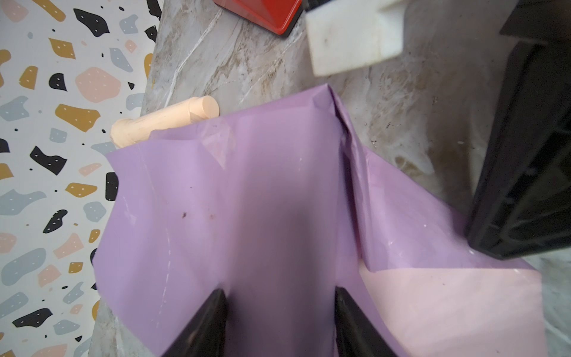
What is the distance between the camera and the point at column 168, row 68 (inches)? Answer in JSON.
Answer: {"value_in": 13.1}
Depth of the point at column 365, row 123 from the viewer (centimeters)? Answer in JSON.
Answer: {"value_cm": 14.0}
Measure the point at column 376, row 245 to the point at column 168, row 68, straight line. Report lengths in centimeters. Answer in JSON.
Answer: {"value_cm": 39.2}
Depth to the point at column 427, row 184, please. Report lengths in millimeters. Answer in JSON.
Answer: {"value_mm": 117}
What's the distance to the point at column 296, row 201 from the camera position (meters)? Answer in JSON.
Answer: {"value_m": 0.081}
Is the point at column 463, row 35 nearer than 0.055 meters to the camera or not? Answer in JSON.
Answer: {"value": false}
